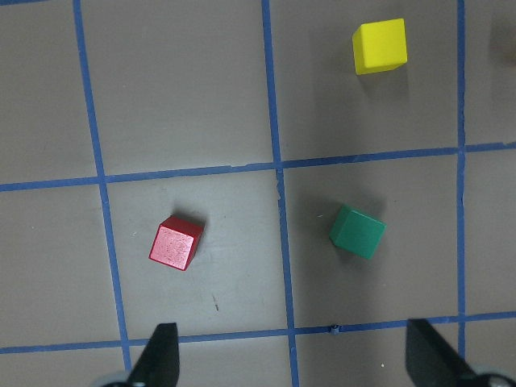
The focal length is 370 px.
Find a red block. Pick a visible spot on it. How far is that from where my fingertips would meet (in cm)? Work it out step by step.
Where the fingertips would meet: pixel (289, 329), depth ~ 16.0 cm
Red block: pixel (176, 241), depth ~ 46.5 cm
Forward = object depth - fingertip depth = 46.5 - 16.0 = 30.5 cm
Right of the fingertips ~ -11.7 cm
Down from the fingertips ~ 0.0 cm
Straight-line distance = sqrt(forward**2 + right**2 + down**2) = sqrt(30.5**2 + (-11.7)**2 + 0.0**2) = 32.7 cm
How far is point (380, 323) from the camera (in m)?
0.528
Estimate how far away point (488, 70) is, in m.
0.477
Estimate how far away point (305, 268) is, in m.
0.518
